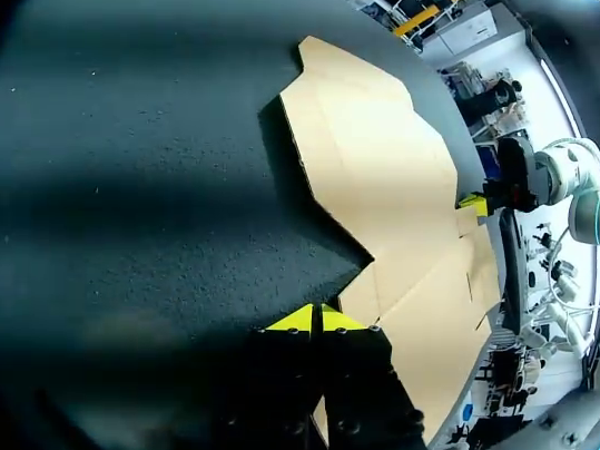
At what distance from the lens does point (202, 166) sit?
3.71 inches

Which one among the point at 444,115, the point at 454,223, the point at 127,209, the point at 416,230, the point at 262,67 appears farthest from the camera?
the point at 444,115

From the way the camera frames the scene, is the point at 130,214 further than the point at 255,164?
No

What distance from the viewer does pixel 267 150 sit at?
0.378ft

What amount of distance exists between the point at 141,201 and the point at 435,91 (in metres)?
0.56

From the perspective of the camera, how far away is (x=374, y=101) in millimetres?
190

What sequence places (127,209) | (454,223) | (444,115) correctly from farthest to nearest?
(444,115)
(454,223)
(127,209)

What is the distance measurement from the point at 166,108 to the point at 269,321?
108 millimetres

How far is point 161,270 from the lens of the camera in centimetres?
7.6

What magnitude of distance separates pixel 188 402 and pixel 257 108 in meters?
0.14

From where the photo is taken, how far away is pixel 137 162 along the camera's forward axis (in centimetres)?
7.8

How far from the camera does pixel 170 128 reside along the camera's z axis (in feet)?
0.29

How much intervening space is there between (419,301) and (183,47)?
0.24 metres

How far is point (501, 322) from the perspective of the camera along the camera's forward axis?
939 millimetres

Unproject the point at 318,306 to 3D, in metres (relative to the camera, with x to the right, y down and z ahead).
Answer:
(0.009, 0.040, 0.110)

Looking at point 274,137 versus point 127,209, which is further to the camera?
point 274,137

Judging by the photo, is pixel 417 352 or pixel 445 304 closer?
pixel 417 352

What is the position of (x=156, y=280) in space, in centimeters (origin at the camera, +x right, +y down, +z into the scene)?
(-5.4, 2.0, 7.4)

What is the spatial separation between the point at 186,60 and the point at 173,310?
0.12 metres

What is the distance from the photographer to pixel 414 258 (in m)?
0.17

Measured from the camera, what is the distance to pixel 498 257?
425 mm

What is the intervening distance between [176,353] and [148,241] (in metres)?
0.04

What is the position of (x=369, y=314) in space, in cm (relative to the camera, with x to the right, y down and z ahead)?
(3.9, 5.2, 12.6)
